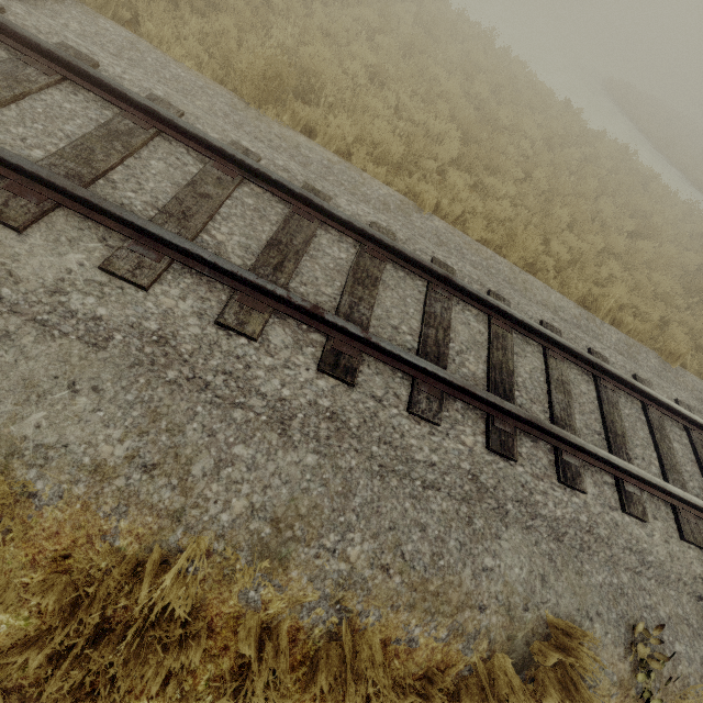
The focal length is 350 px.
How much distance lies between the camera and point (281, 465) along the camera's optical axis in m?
2.90

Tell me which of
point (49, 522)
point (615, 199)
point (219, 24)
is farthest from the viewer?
point (615, 199)

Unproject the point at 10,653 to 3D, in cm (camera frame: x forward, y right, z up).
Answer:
(208, -202, -179)

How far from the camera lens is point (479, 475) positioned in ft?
11.6

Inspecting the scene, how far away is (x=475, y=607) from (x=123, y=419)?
129 inches

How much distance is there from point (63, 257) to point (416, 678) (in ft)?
14.8

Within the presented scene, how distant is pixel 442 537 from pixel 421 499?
0.36m

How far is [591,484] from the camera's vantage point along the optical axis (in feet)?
13.5

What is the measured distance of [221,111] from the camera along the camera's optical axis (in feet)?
15.9

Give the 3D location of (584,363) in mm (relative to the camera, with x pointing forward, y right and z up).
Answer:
(5164, 3429, -169)

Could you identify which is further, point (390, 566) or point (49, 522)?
point (390, 566)

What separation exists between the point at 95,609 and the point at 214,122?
5.04 meters

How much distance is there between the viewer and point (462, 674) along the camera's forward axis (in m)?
3.00

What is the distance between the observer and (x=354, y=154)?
5969 mm

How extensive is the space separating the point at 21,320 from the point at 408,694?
13.7 ft

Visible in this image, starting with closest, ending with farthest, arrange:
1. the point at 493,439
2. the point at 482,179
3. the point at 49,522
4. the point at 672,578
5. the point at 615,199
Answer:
the point at 49,522
the point at 493,439
the point at 672,578
the point at 482,179
the point at 615,199

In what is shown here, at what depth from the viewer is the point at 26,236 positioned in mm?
2781

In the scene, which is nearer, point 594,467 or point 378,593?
point 378,593

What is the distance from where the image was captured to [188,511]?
2.50 m

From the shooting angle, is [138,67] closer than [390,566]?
No

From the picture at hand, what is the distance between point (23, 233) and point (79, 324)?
88 centimetres

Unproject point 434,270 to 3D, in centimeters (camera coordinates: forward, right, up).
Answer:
(450, 106, 103)
